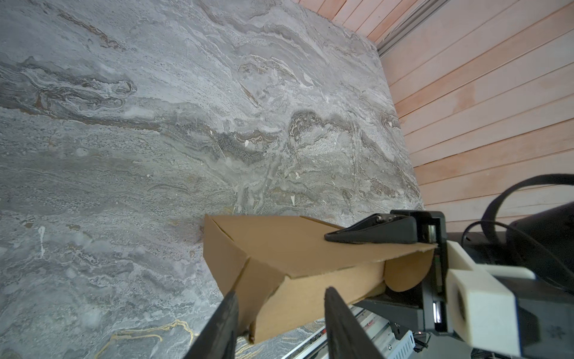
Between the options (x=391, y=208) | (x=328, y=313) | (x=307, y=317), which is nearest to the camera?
(x=328, y=313)

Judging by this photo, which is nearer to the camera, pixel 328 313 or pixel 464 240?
pixel 328 313

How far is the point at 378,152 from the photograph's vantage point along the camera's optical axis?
0.601 meters

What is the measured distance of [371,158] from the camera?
0.571 meters

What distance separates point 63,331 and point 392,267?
0.333 m

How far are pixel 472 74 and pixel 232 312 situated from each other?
0.874 m

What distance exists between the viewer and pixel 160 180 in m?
0.276

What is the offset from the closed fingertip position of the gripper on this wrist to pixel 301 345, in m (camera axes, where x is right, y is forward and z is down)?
(0.034, 0.240, 0.198)

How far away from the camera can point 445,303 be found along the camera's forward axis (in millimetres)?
175

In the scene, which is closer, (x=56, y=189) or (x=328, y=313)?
(x=328, y=313)

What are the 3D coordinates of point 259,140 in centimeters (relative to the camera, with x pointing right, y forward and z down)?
(-4.1, 37.8, -7.9)

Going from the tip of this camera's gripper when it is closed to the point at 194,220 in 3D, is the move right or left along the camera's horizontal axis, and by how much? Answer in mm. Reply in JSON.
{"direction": "left", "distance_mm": 123}

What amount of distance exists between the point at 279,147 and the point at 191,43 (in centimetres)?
22.6

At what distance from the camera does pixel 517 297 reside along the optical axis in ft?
0.334

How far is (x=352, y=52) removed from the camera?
647 mm

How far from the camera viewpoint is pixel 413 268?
0.592 ft

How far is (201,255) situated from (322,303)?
199mm

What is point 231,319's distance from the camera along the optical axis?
79 millimetres

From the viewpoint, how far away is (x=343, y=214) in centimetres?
45.9

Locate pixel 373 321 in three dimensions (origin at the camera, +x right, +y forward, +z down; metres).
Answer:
(0.201, 0.437, 0.276)

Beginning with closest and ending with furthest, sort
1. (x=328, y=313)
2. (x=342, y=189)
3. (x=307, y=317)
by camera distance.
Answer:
(x=328, y=313) < (x=307, y=317) < (x=342, y=189)

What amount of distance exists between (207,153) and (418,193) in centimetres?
69.7

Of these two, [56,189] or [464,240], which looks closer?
[464,240]

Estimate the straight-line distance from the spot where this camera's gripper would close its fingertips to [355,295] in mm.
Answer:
110

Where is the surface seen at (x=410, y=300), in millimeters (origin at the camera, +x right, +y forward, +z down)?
(119, 184, 98)

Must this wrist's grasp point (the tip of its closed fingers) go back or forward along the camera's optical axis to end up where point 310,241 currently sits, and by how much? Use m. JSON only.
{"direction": "forward", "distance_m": 0.098}

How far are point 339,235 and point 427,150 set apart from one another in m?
0.723
